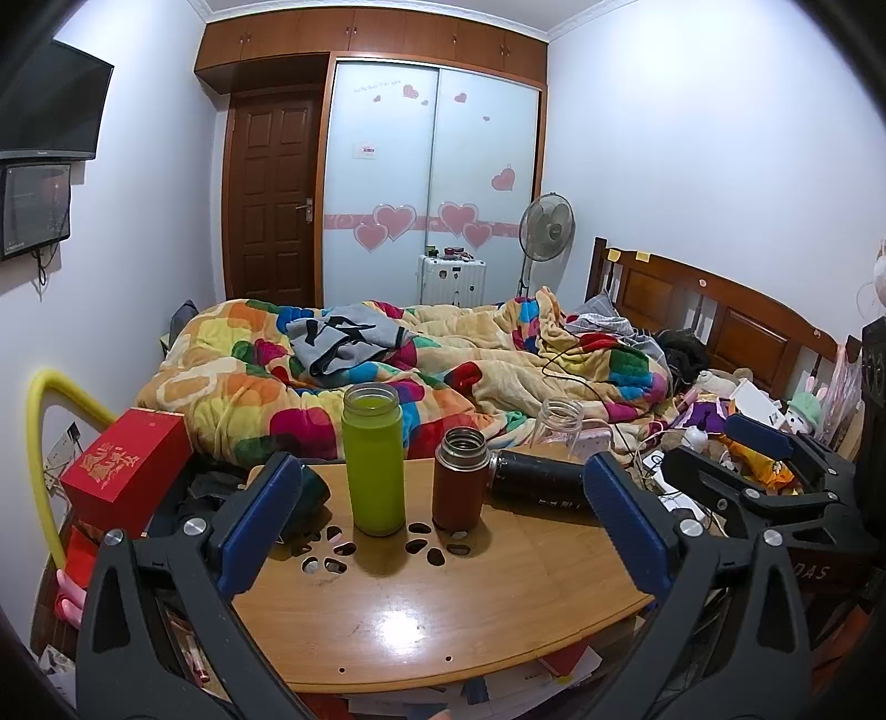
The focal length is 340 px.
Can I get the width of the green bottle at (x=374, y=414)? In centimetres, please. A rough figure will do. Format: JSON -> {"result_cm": 6}
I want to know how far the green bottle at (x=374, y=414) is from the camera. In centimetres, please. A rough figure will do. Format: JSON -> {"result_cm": 31}
